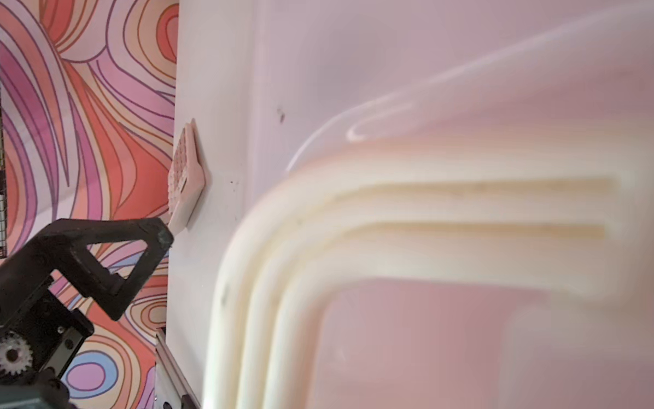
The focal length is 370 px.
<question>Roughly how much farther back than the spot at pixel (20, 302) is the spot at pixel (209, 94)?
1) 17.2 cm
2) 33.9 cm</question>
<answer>2</answer>
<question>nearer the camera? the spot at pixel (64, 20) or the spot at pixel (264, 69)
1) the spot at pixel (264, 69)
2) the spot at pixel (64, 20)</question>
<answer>1</answer>
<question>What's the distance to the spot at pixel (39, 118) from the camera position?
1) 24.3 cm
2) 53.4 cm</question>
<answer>2</answer>
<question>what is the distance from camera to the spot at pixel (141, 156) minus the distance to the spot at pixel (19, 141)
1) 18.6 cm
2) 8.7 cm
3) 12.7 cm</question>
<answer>3</answer>
